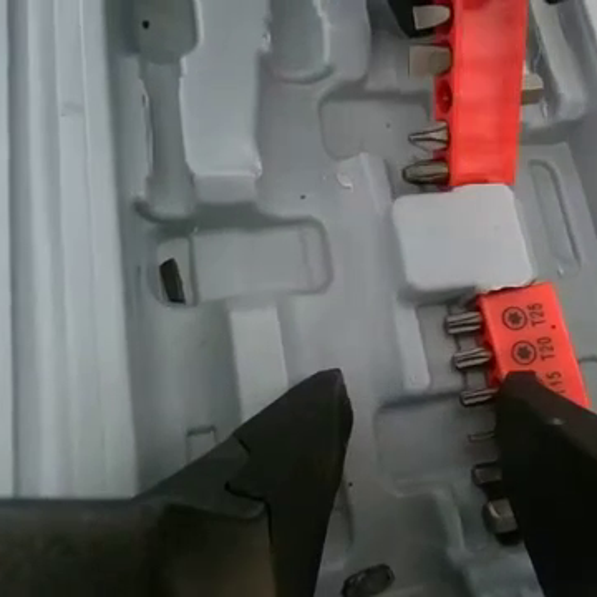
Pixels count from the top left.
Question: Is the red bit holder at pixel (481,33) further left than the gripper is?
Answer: nope

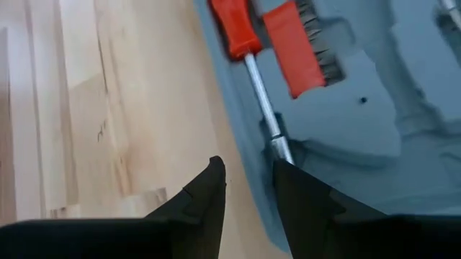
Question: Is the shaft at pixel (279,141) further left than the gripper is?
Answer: nope

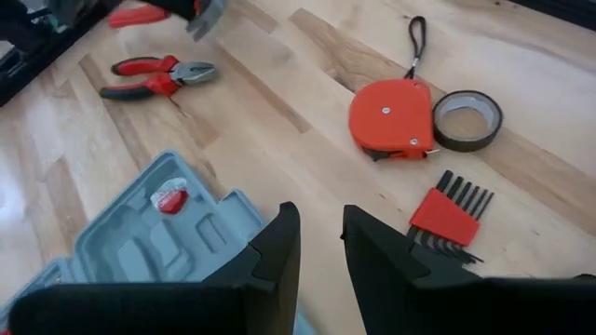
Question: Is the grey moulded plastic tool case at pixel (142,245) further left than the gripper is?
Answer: yep

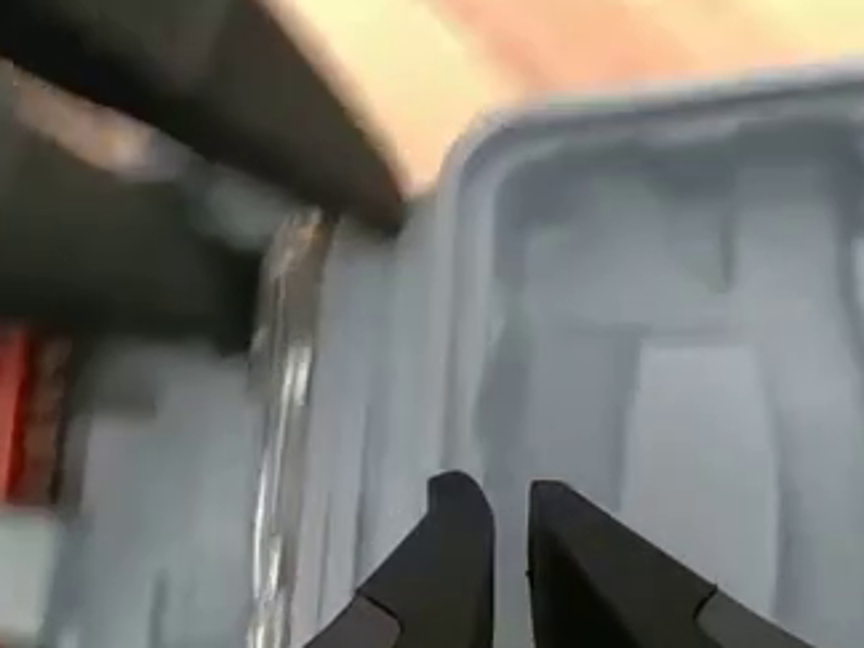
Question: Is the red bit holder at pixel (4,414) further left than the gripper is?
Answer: yep

